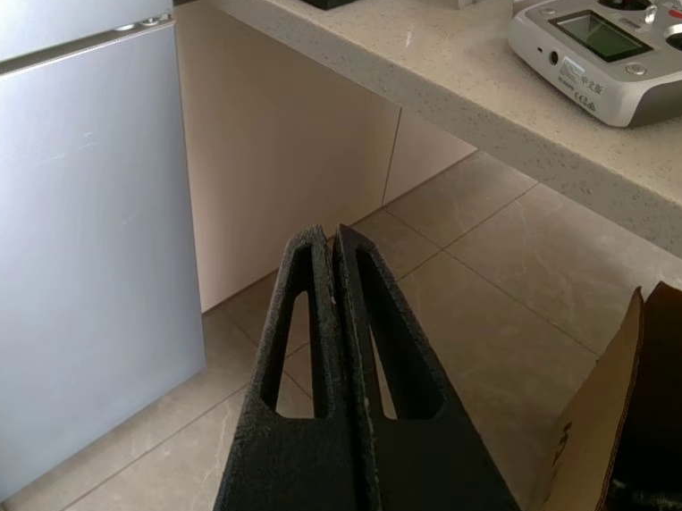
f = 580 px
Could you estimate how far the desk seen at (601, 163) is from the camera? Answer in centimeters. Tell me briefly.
Roughly 48.2 cm.
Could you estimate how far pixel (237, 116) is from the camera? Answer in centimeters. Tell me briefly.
Roughly 98.8 cm.
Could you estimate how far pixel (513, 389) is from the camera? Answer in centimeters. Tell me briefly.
Roughly 134.6 cm.
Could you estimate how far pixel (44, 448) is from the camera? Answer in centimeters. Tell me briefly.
Roughly 98.3 cm.
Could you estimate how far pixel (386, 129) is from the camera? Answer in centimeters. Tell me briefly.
Roughly 136.6 cm.
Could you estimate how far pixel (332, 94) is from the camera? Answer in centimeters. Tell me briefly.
Roughly 115.3 cm.
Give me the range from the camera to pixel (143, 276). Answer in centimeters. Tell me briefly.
92.6 cm, roughly.
